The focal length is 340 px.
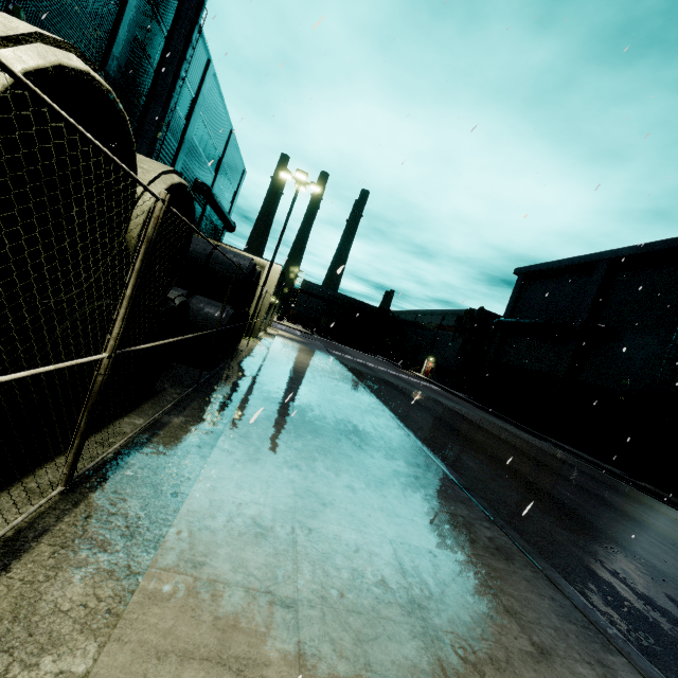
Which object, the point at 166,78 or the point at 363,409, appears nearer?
the point at 363,409

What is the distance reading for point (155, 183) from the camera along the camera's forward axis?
4.08 meters

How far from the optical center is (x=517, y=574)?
4.60 m

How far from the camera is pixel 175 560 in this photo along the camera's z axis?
286cm

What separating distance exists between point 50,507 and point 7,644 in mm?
1313

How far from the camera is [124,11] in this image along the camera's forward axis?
12.6 m

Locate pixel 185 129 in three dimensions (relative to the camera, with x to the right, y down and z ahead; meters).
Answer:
(-9.24, -12.63, 20.47)

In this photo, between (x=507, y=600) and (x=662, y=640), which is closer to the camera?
(x=507, y=600)

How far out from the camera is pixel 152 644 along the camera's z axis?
2.17 metres

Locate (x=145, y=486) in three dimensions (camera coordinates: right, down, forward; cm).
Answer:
(-223, 171, 391)

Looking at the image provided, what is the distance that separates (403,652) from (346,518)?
5.73 feet

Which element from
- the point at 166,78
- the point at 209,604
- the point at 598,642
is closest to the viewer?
the point at 209,604

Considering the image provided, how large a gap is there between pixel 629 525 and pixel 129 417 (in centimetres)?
1367

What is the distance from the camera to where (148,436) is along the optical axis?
5.02 metres

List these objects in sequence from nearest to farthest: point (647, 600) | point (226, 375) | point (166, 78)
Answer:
point (647, 600) < point (226, 375) < point (166, 78)

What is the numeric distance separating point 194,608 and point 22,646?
971 mm

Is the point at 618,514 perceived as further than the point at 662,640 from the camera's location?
Yes

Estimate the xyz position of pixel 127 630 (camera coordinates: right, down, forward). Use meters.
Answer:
(-1.37, 1.89, 2.20)

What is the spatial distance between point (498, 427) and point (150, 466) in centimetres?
2335

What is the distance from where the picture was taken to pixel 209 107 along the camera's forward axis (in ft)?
75.1

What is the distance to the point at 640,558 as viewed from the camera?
7711 mm

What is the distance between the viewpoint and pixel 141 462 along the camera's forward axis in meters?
4.33

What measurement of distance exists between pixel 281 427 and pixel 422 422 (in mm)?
9375
